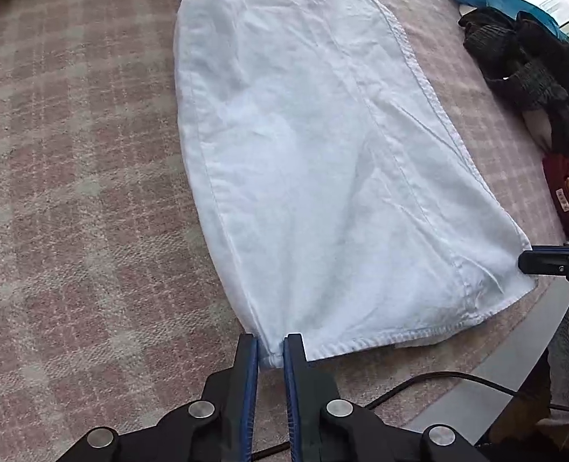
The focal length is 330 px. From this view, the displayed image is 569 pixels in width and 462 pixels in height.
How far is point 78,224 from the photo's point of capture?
131 millimetres

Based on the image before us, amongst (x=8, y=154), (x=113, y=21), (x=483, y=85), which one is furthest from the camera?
(x=483, y=85)

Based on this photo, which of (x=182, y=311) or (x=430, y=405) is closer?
(x=182, y=311)

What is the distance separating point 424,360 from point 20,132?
279 millimetres

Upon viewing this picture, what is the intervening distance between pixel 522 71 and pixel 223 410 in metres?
0.484

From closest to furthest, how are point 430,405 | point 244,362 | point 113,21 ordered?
point 244,362 → point 113,21 → point 430,405

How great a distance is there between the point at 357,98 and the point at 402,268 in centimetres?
10.9

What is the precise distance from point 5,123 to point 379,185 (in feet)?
0.679

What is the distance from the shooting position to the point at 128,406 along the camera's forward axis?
12.0cm

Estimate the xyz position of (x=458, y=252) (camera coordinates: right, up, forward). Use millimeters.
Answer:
(95, -10, 164)

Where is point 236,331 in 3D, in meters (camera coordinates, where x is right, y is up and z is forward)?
(-0.022, -0.048, 0.151)

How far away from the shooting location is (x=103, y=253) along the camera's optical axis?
13.3 cm

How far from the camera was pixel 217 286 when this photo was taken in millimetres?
152

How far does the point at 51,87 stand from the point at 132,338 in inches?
5.63

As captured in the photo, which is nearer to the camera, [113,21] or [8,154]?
[8,154]

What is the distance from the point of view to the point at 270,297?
0.429ft

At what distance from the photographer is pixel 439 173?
18.6cm

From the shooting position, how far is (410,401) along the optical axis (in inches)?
7.25

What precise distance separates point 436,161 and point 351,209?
0.245 feet

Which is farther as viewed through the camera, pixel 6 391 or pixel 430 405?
pixel 430 405

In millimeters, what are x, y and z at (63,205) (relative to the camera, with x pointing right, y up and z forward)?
(-102, 14, 130)

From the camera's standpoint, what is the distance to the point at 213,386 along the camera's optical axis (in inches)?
3.33

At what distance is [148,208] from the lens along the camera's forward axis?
147mm
